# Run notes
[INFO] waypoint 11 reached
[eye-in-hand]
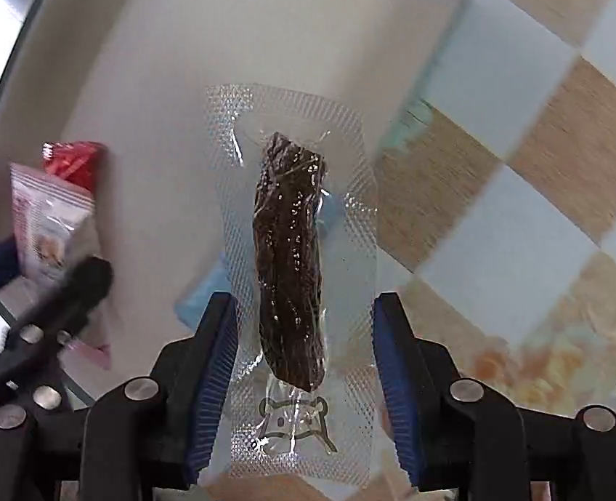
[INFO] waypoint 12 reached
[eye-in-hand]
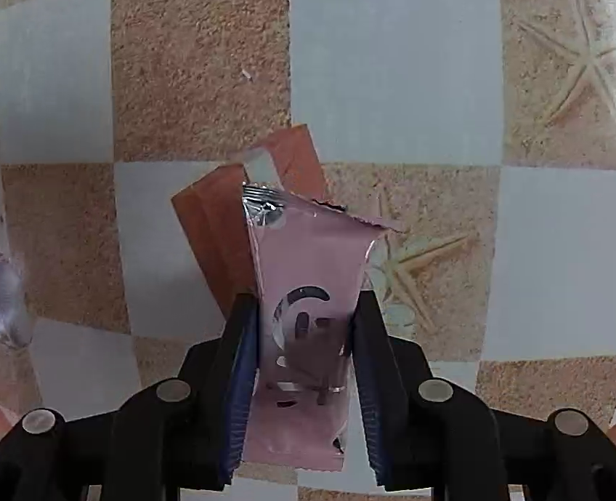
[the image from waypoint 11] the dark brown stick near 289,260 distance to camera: 96 millimetres.
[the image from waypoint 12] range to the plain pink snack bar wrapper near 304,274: 120 millimetres.
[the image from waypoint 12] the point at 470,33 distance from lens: 114 millimetres.
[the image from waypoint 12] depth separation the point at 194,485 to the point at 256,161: 69 millimetres.
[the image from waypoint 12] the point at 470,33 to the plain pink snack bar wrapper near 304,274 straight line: 84 millimetres.
